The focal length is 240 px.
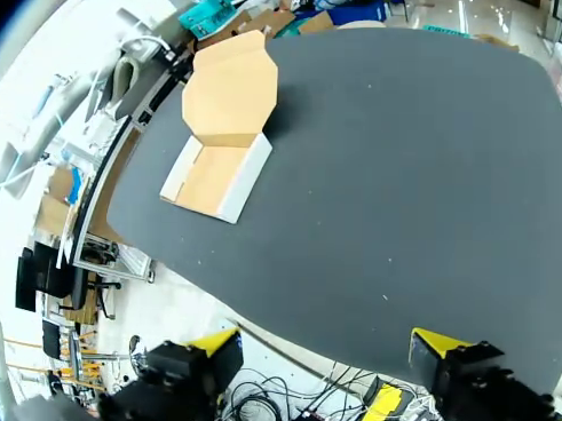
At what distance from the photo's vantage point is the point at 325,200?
318 millimetres

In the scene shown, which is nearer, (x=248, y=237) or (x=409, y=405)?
(x=248, y=237)

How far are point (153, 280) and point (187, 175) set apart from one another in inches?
58.84

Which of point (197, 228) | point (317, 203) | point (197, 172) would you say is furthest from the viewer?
point (197, 172)

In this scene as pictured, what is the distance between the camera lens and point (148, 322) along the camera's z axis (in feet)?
5.025

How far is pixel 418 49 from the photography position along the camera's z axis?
0.366 meters

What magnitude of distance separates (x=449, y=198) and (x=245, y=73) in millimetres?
359

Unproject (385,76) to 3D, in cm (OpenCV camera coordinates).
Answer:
(17.8, -25.8, 36.7)

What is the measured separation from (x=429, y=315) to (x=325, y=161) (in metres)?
0.249

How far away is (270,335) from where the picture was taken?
0.986m

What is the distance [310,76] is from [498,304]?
0.516 meters

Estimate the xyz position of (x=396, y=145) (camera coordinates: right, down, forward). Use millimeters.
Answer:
(157, -95, 301)

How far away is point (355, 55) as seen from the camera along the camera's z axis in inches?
16.89

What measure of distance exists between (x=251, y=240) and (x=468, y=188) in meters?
0.309

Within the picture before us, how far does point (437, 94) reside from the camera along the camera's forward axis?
304mm

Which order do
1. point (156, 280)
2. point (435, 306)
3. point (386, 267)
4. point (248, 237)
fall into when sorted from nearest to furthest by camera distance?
point (435, 306), point (386, 267), point (248, 237), point (156, 280)

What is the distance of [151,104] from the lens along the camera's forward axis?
1.820 m

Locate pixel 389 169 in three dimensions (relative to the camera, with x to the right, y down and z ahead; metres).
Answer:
(0.141, -0.057, 0.293)

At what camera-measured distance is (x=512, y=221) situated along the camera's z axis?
19.0cm

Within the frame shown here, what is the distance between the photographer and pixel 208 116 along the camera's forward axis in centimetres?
43.0

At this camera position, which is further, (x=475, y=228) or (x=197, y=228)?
(x=197, y=228)

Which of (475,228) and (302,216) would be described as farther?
(302,216)

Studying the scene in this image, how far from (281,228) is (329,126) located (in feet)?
0.597
